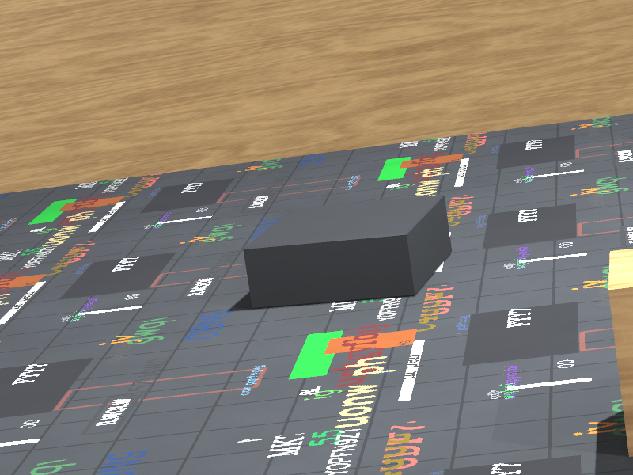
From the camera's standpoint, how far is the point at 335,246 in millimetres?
864

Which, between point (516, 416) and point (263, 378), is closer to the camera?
point (516, 416)

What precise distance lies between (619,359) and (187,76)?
100.00 inches

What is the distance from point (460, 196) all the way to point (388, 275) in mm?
195

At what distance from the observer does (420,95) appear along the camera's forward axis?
10.565 ft

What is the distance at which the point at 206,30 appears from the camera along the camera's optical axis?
3.130m

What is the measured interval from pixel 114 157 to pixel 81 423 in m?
2.393

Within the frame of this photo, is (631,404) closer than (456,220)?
Yes

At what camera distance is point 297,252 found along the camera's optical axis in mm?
869

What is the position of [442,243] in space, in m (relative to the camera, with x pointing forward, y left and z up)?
(0.913, -0.052, -0.002)

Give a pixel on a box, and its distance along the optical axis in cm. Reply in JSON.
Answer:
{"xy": [348, 252], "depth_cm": 86.3}

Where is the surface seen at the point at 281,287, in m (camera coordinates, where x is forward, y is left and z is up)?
(0.874, 0.014, -0.020)

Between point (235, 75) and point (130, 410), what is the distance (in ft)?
7.912

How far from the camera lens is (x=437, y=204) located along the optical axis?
0.909m

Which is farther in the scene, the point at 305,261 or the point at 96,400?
the point at 305,261

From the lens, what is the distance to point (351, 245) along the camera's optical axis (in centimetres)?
86.2

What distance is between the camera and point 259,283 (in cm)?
87.6

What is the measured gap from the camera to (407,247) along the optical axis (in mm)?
857
